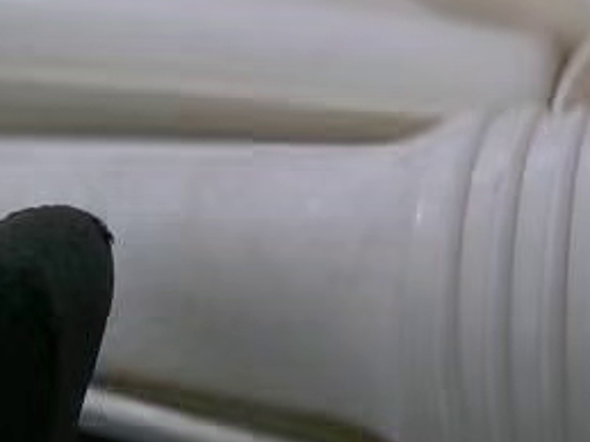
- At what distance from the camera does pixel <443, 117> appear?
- 12.3 centimetres
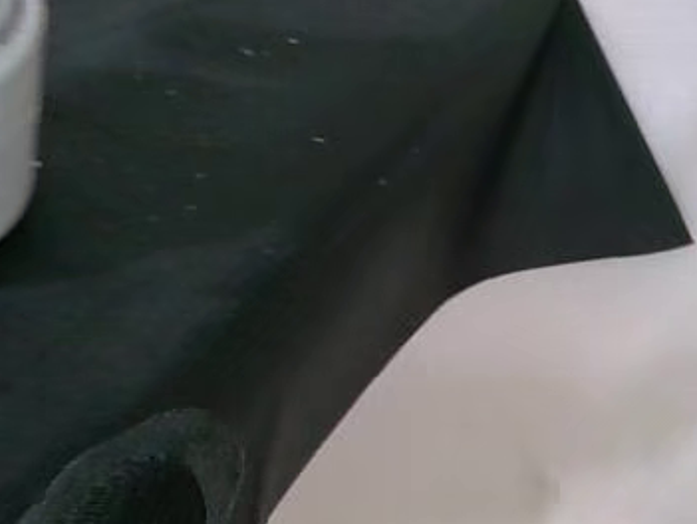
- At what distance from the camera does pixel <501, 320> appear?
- 45.6 centimetres
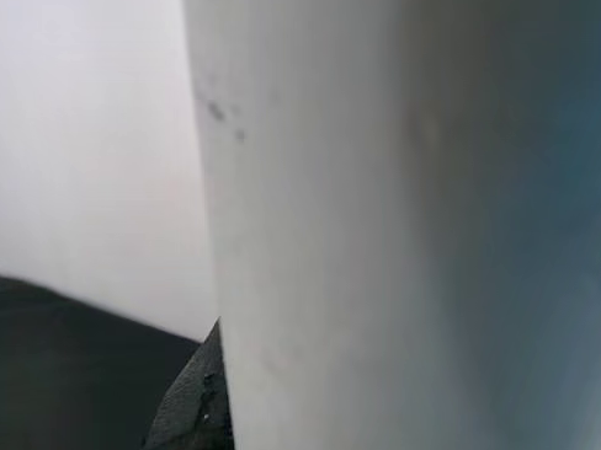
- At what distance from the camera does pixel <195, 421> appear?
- 6.9 centimetres
